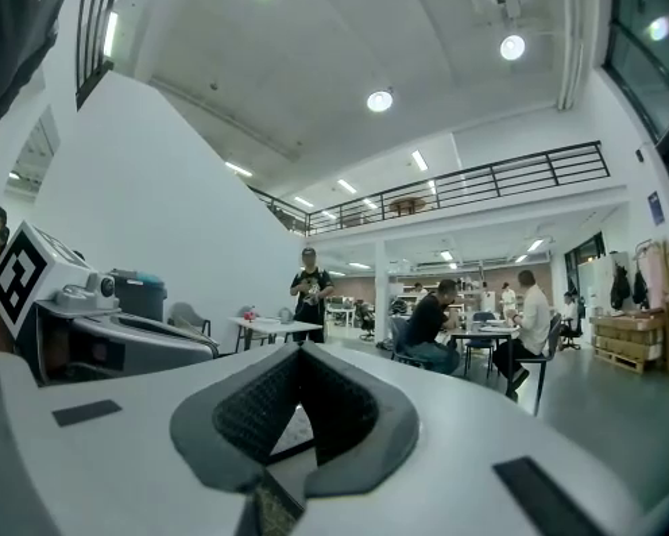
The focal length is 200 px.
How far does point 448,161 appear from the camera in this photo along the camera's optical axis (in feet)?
18.058

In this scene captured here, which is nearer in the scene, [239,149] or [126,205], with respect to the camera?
[126,205]

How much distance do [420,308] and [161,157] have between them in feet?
11.431

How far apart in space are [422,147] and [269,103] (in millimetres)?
4326

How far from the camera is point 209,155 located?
2.306 metres

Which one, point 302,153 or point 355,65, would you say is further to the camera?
point 302,153

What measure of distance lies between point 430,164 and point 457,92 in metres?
2.396

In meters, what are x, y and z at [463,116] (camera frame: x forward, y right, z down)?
(3.578, 3.030, -3.226)

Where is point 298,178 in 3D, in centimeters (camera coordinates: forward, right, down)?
(637.8, -115.0, -299.2)

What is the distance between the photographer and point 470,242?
14.797ft

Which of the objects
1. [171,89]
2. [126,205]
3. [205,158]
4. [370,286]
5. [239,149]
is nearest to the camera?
[126,205]

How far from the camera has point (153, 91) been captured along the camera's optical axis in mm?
1448

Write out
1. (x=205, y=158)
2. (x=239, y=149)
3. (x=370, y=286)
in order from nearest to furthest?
(x=205, y=158) → (x=239, y=149) → (x=370, y=286)

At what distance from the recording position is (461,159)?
400.9 cm

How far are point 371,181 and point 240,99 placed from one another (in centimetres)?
491.2

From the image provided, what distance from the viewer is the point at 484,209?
3.313 meters

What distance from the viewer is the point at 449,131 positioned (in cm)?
385.9

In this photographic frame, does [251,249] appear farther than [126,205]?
Yes

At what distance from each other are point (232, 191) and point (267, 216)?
768 mm

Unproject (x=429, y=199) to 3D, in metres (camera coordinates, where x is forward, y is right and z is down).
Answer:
(4.479, 2.247, -1.539)

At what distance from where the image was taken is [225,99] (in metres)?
3.542

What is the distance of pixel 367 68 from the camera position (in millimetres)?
3182

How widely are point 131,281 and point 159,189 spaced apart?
1.320m
